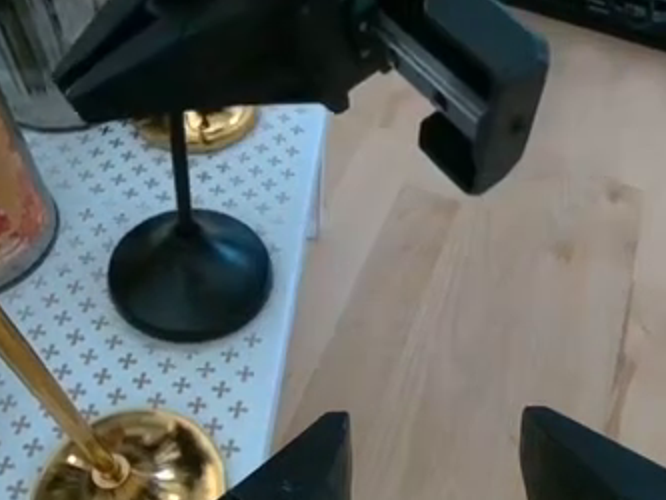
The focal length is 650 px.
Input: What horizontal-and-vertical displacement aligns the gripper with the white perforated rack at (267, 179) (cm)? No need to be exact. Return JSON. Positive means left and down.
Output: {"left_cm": 6, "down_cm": -1}
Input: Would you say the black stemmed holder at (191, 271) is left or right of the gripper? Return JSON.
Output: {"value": "left"}
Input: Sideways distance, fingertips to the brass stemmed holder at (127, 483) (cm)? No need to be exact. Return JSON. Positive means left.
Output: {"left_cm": 9}
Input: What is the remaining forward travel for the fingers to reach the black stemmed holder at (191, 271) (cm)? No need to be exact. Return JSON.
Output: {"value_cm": 15}
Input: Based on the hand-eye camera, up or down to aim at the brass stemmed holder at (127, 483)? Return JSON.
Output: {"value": "down"}
